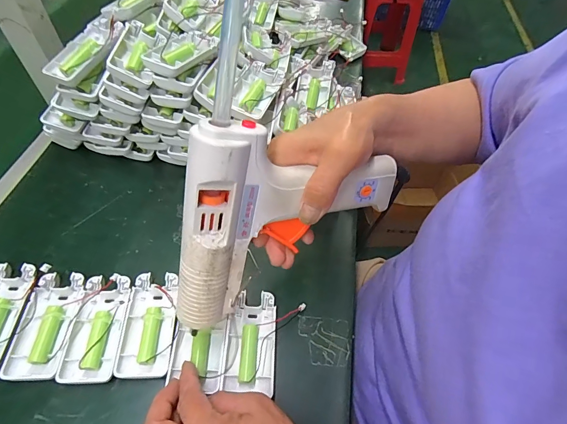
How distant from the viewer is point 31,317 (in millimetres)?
308

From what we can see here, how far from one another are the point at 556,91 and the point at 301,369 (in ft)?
0.921

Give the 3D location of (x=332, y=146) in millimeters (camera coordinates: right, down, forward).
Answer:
(33, -44, 230)

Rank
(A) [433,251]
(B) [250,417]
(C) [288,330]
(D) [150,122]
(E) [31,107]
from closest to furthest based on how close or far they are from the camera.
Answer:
(B) [250,417]
(A) [433,251]
(C) [288,330]
(D) [150,122]
(E) [31,107]

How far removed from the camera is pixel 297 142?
245mm

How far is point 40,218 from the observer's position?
0.385 metres

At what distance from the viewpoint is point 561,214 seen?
0.606ft

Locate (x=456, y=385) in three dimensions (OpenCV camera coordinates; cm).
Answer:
(11.1, 11.1, 22.1)

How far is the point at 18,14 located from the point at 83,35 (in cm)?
7.2

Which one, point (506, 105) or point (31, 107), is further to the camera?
point (31, 107)

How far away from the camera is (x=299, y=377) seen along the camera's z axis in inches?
12.12

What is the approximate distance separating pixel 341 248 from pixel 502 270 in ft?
0.630

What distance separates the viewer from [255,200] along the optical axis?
9.26 inches

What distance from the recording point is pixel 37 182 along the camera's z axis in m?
0.414

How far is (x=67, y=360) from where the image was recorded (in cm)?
29.1

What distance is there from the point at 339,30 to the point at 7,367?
68.2 centimetres

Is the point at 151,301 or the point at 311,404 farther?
the point at 151,301

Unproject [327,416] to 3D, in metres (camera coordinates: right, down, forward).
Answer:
(0.037, 0.173, 0.290)

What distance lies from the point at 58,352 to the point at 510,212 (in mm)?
363

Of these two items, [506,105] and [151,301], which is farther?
[151,301]

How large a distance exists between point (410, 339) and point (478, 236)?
105mm

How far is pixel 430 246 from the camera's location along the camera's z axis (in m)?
0.272

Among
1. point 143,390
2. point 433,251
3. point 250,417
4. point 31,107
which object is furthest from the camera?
point 31,107
